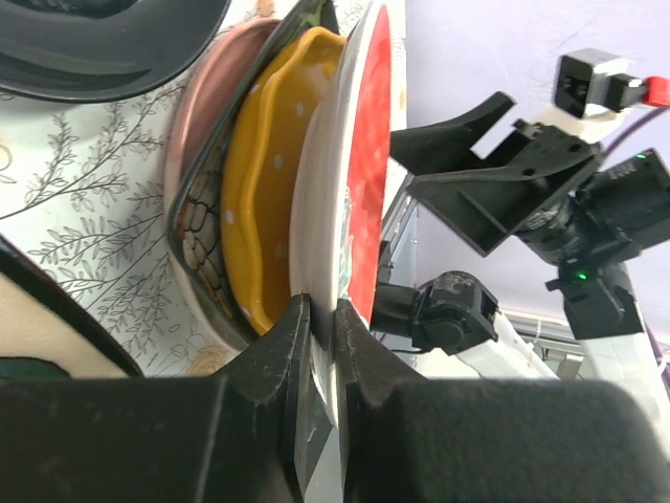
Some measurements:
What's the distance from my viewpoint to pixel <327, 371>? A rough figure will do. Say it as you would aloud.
fourteen centimetres
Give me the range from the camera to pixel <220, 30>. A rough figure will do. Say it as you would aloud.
twenty-one centimetres
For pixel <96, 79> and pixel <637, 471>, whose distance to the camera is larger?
pixel <96, 79>
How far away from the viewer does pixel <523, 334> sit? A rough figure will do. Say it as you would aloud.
seventy-eight centimetres
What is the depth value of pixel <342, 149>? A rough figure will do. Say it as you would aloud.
thirteen centimetres
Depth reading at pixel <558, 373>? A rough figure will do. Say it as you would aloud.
seventy-eight centimetres
